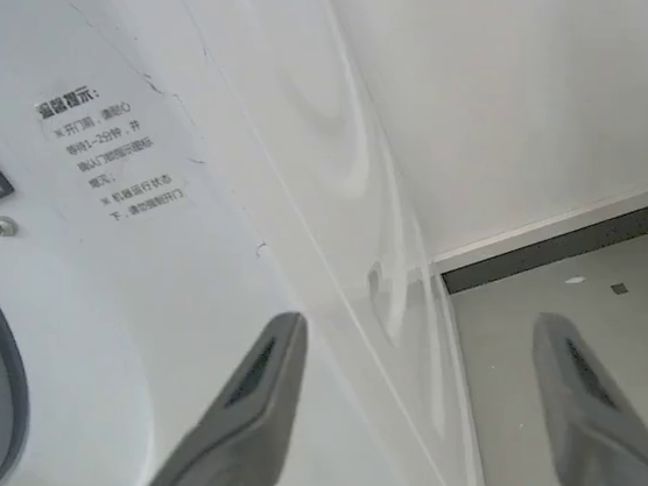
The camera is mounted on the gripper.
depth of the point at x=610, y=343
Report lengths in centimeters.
~64 cm
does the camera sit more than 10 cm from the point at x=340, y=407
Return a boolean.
true
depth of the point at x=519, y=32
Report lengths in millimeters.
~658 mm
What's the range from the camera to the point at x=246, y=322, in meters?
~0.25 m
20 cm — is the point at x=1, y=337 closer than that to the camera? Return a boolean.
false
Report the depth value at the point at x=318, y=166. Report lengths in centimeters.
~35 cm
